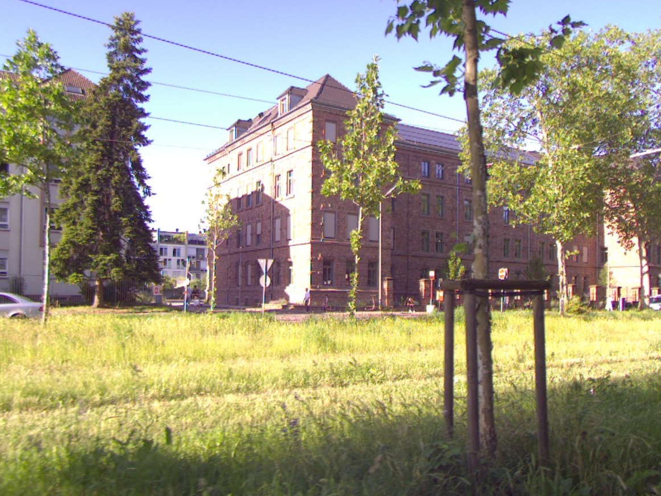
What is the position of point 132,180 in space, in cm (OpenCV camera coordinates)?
(-1226, -398, 3434)

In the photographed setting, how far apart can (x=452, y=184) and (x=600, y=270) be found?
21.1m

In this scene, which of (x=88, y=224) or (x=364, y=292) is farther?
(x=364, y=292)

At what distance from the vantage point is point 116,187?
33.4 meters

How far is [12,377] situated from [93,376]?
992mm

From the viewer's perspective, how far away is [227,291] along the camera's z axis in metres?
58.5

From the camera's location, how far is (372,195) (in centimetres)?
1973

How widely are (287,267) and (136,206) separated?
16.9 meters

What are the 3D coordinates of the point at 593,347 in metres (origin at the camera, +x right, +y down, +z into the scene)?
(5.81, 2.14, 12.78)

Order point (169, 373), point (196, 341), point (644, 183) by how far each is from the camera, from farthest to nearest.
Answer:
point (644, 183) → point (196, 341) → point (169, 373)

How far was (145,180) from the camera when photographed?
3507 cm

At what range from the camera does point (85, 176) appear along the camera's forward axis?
32660 mm

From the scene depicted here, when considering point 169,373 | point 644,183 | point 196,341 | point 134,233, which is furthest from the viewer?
point 644,183

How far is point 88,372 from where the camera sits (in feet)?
23.2

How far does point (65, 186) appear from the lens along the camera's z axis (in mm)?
32067

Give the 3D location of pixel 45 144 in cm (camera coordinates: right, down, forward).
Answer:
(-773, -269, 1496)

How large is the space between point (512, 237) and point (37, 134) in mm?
60982

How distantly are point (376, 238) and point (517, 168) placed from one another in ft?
46.2

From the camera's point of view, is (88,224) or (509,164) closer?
(88,224)

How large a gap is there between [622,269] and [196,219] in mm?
63925

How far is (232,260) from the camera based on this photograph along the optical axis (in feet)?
190

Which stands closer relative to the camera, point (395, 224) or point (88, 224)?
point (88, 224)

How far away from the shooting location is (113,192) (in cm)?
3236
